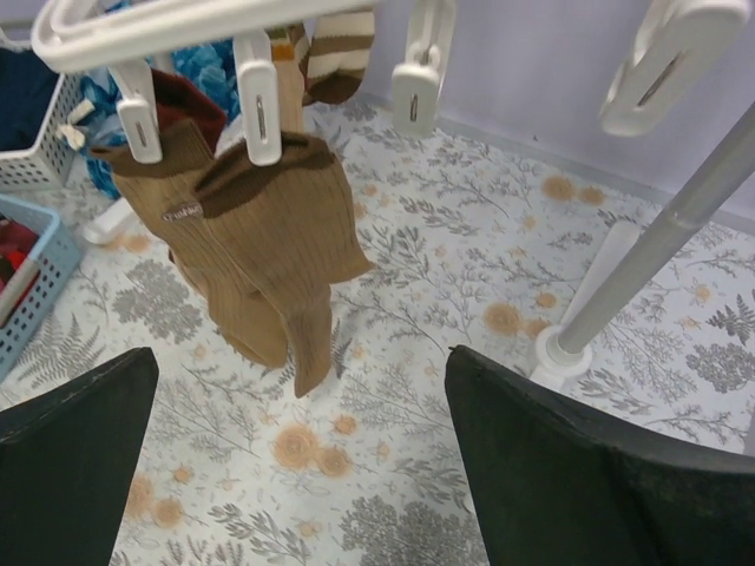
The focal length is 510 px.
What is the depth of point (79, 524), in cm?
9.7
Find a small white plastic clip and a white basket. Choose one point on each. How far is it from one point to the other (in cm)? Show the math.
Small white plastic clip: pixel (417, 77), depth ≈ 15.5 cm
White basket: pixel (7, 171), depth ≈ 68.1 cm
Difference across the image ≈ 44.1 cm
Depth difference = 68.1 - 15.5 = 52.6 cm
Distance = √(difference across the image² + depth difference²) = √(44.1² + 52.6²) = 68.6 cm
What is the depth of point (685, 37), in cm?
12.4
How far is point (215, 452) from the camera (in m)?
0.53
